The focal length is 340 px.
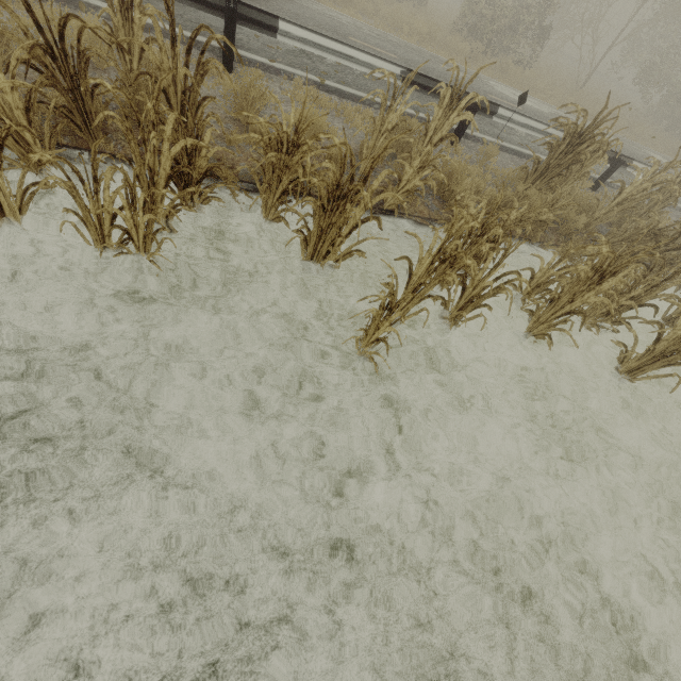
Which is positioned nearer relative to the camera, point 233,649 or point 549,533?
point 233,649

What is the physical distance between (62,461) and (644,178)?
9762 mm

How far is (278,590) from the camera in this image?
2514 millimetres

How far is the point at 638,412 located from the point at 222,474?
6.20 metres

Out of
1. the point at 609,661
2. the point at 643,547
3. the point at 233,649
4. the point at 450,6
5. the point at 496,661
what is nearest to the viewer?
the point at 233,649

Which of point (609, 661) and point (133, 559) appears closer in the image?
point (133, 559)

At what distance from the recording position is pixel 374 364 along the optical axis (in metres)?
3.59

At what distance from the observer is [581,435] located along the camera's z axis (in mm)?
4602

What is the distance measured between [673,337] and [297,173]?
543cm

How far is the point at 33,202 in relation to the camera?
3662 millimetres

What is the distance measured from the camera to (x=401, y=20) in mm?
13906

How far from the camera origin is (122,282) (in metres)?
3.52

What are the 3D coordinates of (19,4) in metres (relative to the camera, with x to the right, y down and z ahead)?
(-4.62, -4.83, 4.90)

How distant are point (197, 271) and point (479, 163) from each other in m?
6.76

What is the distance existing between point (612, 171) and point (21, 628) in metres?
13.5

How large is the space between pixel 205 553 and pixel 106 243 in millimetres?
2773

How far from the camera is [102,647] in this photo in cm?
205

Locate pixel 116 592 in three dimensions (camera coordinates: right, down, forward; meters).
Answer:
(-1.45, 1.63, 2.21)

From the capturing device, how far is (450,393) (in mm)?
4238

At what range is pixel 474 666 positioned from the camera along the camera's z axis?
266cm

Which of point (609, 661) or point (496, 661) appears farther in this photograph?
point (609, 661)

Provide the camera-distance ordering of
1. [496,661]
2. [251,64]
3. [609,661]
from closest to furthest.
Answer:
[496,661] < [609,661] < [251,64]
